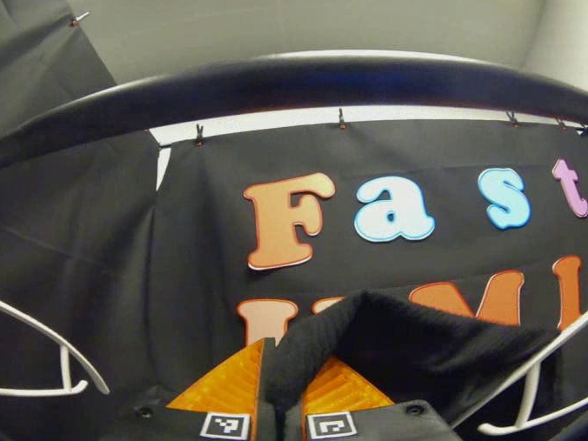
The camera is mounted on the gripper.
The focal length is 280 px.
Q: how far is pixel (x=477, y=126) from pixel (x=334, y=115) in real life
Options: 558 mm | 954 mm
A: 558 mm
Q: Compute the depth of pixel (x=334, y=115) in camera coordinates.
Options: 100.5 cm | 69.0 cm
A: 100.5 cm
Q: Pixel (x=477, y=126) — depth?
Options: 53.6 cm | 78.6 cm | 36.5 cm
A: 78.6 cm
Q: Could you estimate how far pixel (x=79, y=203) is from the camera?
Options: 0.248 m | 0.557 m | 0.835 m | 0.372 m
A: 0.557 m
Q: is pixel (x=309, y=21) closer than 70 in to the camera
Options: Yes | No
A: Yes
